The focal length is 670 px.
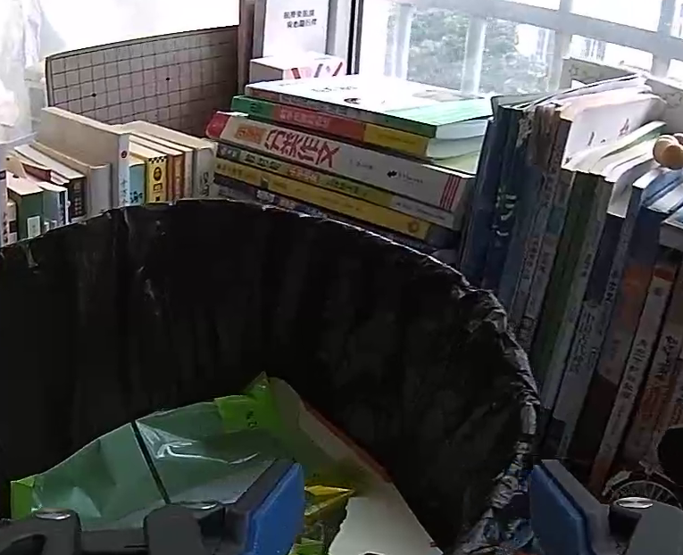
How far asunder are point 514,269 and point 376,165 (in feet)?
0.44

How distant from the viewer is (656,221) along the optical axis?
0.40 meters

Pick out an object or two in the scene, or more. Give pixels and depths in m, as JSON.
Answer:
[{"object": "bin", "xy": [175, 319], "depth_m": 0.366}]

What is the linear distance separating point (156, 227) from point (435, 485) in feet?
0.66

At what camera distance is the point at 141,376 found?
0.36 meters

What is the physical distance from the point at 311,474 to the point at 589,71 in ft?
1.50

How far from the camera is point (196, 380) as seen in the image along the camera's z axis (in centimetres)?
37.3

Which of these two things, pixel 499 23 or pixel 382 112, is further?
pixel 499 23

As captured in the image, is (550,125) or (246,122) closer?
(550,125)

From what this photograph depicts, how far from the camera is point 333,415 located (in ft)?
1.21

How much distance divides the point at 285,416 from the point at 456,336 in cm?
12.2

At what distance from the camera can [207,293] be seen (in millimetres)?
369

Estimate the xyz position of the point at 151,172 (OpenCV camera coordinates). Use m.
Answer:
(-0.161, -0.088, 0.542)

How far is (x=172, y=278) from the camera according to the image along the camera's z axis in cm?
36.4

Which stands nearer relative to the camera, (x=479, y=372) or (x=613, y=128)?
(x=479, y=372)

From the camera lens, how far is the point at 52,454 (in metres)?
0.34

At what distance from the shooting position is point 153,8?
0.69 metres

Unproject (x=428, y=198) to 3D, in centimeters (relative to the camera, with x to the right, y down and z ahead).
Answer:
(6.3, -5.8, 47.9)
